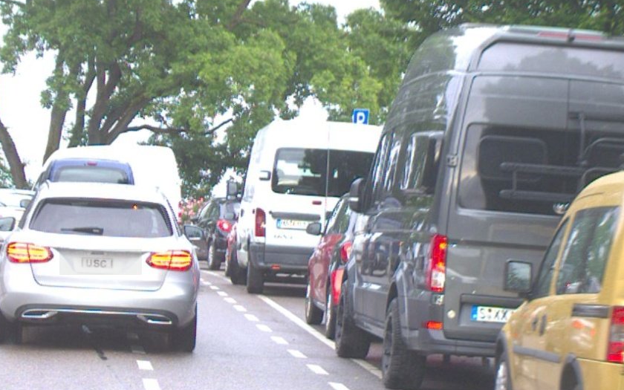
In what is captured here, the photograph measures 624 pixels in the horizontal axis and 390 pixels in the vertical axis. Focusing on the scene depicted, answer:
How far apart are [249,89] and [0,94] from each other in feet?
50.7

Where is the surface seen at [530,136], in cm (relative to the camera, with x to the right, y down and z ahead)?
(164, -44, 1917)

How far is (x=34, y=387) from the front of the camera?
1822 cm

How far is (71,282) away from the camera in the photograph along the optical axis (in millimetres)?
21118

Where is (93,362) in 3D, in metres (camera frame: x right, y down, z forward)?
(-1.82, 1.39, 21.14)

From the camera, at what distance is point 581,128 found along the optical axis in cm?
1909

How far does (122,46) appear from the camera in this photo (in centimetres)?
6445

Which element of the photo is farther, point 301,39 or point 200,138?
point 200,138

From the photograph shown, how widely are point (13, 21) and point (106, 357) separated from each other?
49.4m

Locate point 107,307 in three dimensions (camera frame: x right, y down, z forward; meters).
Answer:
(-1.69, 0.93, 21.03)

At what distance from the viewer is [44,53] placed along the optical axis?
215 feet

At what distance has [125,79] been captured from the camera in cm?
7178

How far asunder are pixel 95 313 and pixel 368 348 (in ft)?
11.3

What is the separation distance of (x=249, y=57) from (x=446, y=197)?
44.1 m

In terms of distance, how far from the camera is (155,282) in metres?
21.2

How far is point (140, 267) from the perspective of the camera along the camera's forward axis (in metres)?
21.1

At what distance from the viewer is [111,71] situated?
243 ft

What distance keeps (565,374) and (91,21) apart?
5020 centimetres

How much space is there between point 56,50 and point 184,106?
3.68m
